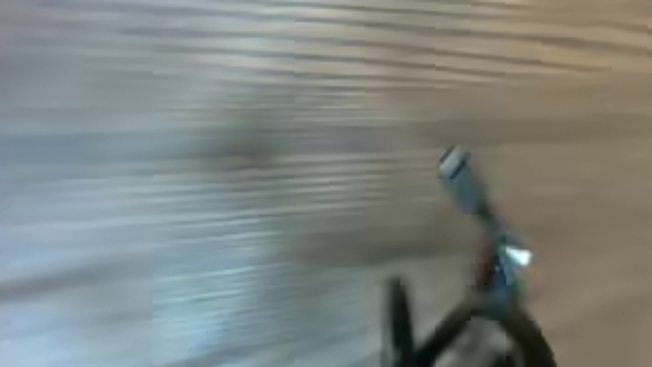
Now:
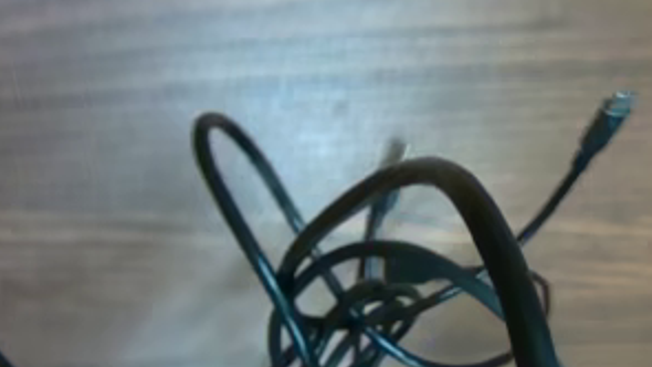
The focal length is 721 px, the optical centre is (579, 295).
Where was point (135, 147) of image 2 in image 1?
out of view
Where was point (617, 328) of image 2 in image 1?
out of view
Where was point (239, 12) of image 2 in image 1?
out of view
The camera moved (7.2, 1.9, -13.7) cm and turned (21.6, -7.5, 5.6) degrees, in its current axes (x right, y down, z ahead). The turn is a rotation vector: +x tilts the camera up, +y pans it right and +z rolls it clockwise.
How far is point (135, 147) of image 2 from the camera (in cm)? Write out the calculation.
Match in image 1: out of view, so can't triangulate
Depth ≈ 33.8 cm
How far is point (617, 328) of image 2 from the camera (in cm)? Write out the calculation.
Match in image 1: out of view, so can't triangulate
Depth ≈ 49.6 cm
